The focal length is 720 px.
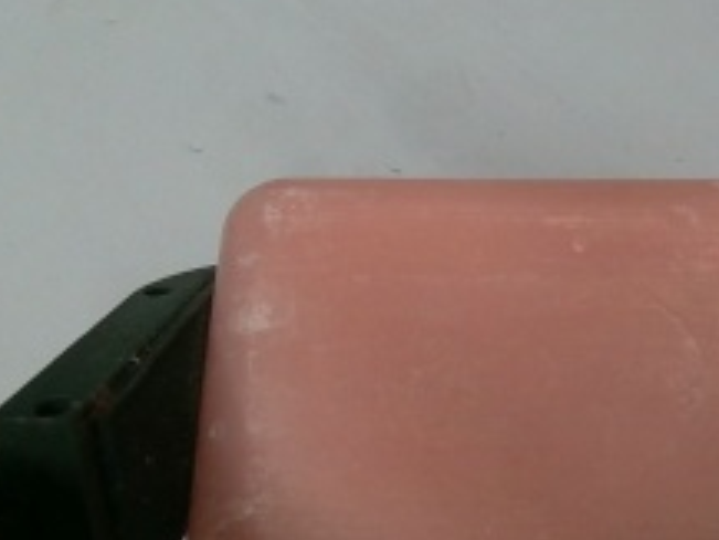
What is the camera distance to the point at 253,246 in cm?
8.8

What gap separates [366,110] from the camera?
17.4 cm

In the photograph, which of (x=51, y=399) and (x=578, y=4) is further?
(x=578, y=4)

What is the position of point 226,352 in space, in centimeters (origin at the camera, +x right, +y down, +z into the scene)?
(-1.5, 0.9, 8.5)

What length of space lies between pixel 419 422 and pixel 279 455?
1.5cm

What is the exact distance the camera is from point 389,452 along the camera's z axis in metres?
0.077

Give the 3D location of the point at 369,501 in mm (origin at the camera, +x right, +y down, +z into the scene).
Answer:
(1, 24, 75)

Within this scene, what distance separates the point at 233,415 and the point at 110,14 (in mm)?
154

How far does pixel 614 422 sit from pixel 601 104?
11.1 centimetres

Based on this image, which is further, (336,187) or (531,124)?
(531,124)

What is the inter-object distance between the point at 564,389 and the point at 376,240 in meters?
0.028

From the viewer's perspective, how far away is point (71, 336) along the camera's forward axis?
0.520 ft

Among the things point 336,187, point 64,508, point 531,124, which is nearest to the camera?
point 64,508

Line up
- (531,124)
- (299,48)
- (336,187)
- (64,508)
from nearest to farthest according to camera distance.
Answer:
(64,508)
(336,187)
(531,124)
(299,48)

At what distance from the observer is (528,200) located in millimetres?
84

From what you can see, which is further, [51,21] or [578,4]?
[51,21]

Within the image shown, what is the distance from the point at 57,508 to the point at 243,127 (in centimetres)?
12.2

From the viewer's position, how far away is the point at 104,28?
7.84 inches

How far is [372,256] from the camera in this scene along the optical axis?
8.4 centimetres

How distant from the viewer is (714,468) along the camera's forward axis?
7.0 cm

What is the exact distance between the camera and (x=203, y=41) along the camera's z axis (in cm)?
19.2

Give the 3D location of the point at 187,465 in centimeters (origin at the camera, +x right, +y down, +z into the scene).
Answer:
(-1.9, 2.2, 8.4)

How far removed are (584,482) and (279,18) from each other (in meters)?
0.155
